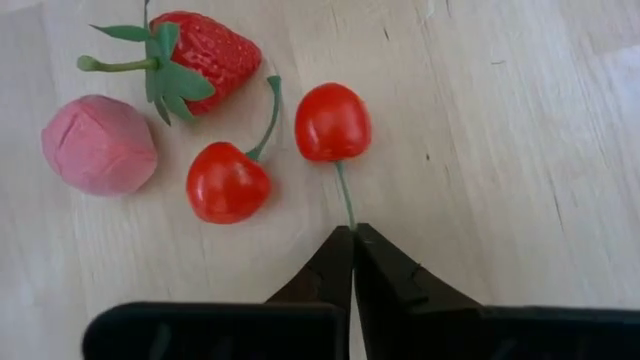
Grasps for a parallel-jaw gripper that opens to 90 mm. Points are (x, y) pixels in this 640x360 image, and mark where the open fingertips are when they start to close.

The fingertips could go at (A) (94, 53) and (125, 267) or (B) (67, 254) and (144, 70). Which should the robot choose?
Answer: A

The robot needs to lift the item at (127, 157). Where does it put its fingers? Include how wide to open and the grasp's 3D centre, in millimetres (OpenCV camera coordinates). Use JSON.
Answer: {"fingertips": [[100, 93], [155, 214]], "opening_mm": 48, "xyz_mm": [-68, -11, 111]}

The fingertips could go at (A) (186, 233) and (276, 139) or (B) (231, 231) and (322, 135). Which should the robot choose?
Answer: A

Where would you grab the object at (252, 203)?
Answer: [[205, 238], [263, 139]]

